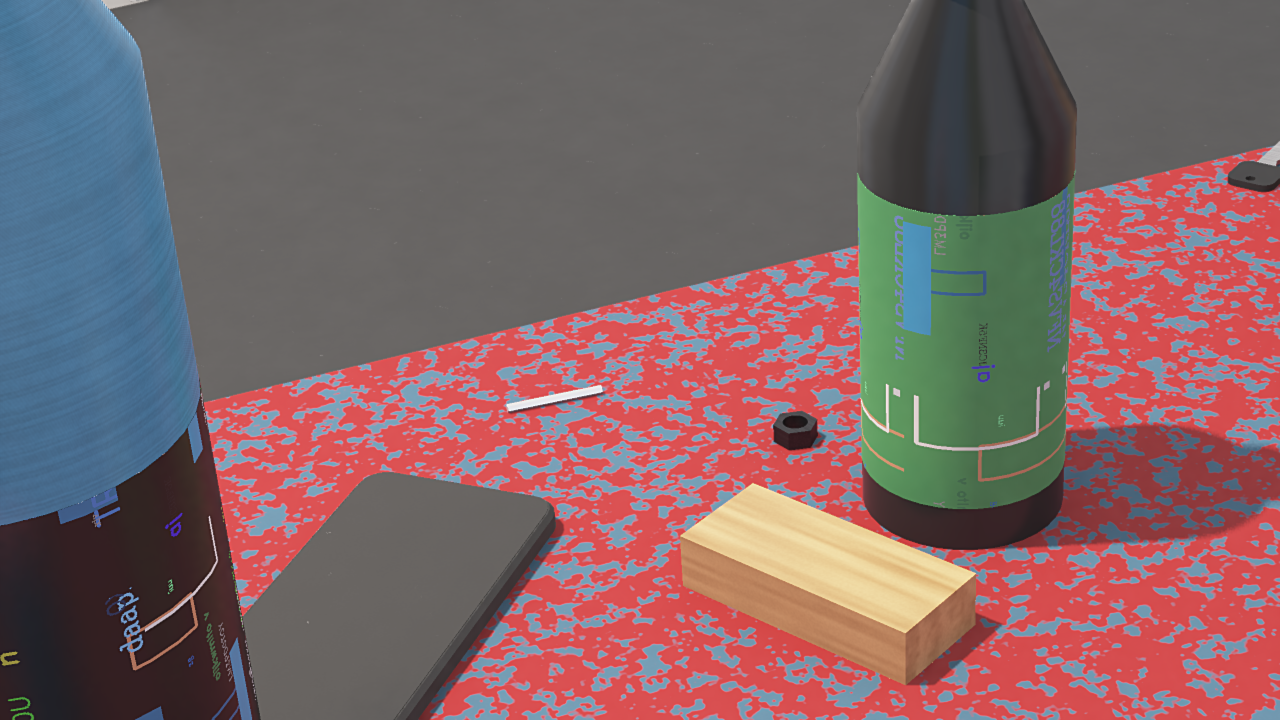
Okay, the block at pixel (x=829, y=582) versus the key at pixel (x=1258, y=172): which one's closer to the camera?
block
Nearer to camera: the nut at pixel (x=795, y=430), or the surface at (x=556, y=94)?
nut at pixel (x=795, y=430)
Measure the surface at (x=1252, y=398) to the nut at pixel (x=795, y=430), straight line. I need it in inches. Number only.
6.0
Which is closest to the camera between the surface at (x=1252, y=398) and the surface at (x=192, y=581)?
surface at (x=192, y=581)
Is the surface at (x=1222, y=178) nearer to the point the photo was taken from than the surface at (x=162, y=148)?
Yes
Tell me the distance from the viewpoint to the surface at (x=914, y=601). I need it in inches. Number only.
25.8
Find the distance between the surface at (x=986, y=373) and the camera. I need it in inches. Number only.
26.6
